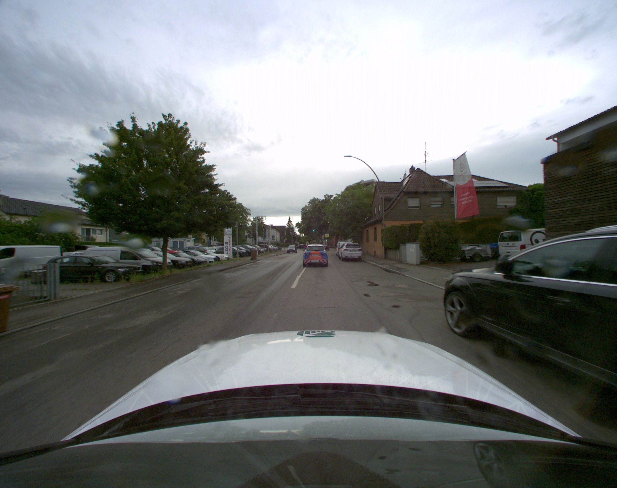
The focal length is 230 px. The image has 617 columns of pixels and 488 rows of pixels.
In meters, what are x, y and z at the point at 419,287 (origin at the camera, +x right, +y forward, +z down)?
(3.75, 8.11, 1.55)

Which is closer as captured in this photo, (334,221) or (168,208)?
(168,208)

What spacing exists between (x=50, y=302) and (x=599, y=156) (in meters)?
15.0

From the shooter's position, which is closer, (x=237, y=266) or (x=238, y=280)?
(x=238, y=280)

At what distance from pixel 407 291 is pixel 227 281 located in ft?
24.9

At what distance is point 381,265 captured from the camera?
15.9 meters

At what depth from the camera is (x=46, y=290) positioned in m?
6.93

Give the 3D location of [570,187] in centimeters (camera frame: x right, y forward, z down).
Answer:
(688, 616, -146)

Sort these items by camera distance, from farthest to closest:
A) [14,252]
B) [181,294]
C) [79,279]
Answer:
1. [14,252]
2. [79,279]
3. [181,294]

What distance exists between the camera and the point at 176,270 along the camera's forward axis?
43.5 feet

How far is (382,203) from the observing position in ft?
82.4

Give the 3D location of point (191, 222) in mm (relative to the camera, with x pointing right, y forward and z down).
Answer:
(-6862, 13020, -1094)

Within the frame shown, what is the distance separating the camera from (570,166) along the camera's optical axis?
6140mm

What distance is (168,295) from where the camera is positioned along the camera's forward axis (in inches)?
306

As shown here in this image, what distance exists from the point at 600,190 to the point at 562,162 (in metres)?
1.28

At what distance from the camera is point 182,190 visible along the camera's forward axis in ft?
38.0

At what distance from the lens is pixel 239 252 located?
102ft

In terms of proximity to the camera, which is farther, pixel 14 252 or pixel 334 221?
pixel 334 221

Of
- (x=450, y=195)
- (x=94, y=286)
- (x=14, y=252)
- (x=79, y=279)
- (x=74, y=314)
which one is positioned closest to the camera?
(x=74, y=314)

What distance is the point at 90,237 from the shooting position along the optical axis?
127 ft

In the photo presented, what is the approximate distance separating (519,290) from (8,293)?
8.71m

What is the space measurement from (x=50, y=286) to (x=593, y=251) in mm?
11743

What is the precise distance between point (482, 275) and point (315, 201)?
74124 mm
